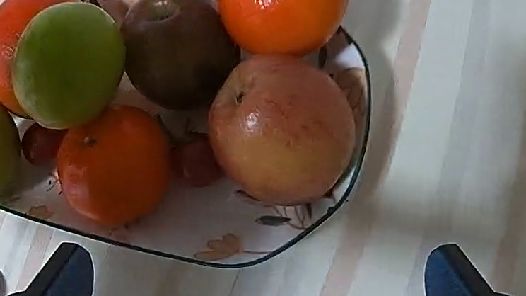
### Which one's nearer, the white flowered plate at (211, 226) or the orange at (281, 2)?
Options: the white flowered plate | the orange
the orange

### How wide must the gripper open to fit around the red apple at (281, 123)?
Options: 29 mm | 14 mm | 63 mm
63 mm

